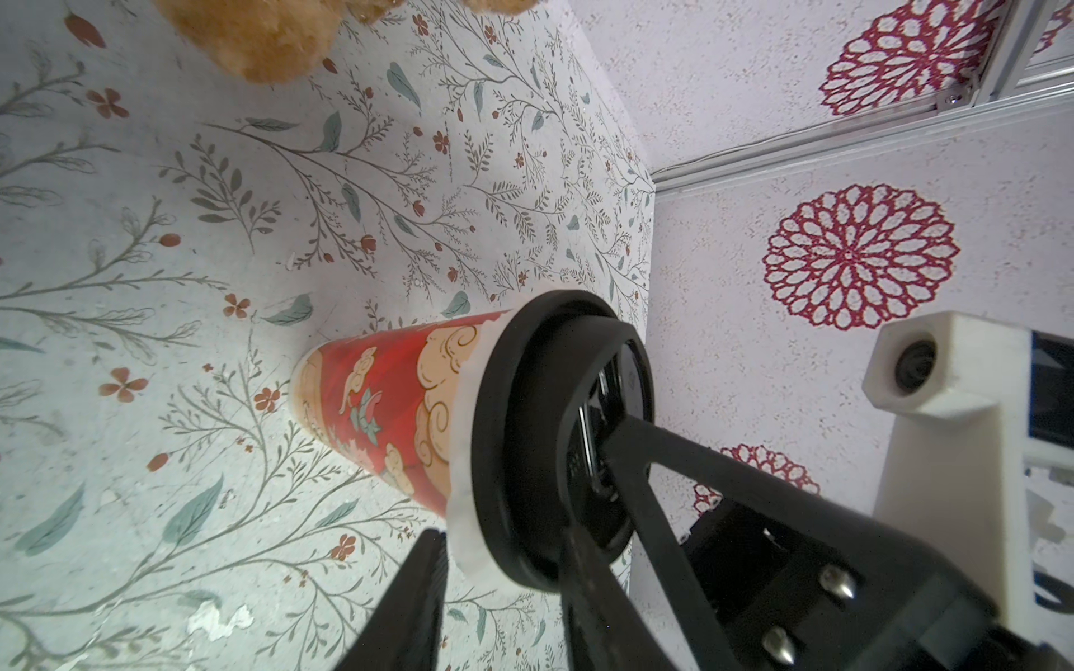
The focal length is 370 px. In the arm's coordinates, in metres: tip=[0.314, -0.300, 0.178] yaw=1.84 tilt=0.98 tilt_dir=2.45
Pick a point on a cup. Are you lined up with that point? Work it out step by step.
Cup: at (378, 406)
Going straight down, the gripper lands at: (265, 438)
Gap right in the image ≈ 0.007 m
Gap up in the image ≈ 0.025 m
Image right, in the arm's axes = (cos(yaw), sin(yaw)) = (cos(1.84), sin(1.84)) = (-0.266, 0.964)
Image up, in the arm's axes = (-sin(yaw), cos(yaw)) = (-0.964, -0.266)
Move = gap right × image right + gap up × image up = 0.007 × (-0.266, 0.964) + 0.025 × (-0.964, -0.266) = (-0.026, 0.000) m
Target = tip + move = (0.314, -0.300) + (-0.026, 0.000) = (0.288, -0.300) m
Distance to move = √((-0.026)² + 0.000²) = 0.026 m
Lined up (within 0.02 m)? 0.026 ≥ 0.02, so no
